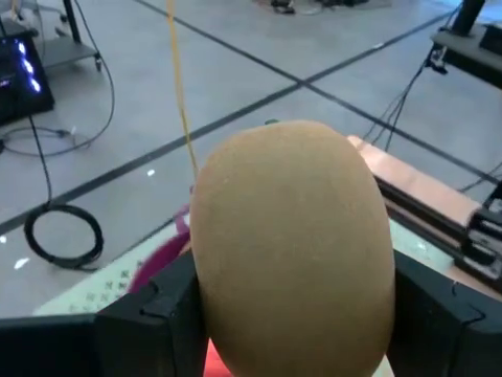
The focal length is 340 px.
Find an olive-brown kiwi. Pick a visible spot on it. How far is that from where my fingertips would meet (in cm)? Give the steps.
Where the fingertips would meet: pixel (290, 251), depth: about 11.0 cm
Olive-brown kiwi: pixel (288, 241), depth: about 7.1 cm
Ahead = object depth - fingertip depth = 7.1 - 11.0 = -3.9 cm
Right of the fingertips: about -0.4 cm
Down from the fingertips: about -0.9 cm
Straight-line distance = sqrt(ahead^2 + right^2 + down^2) = sqrt((-3.9)^2 + (-0.4)^2 + (-0.9)^2) = 4.0 cm
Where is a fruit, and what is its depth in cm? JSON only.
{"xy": [209, 283], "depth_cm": 7.4}
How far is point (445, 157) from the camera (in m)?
2.242
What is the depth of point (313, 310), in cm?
7.0
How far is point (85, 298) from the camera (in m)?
0.277
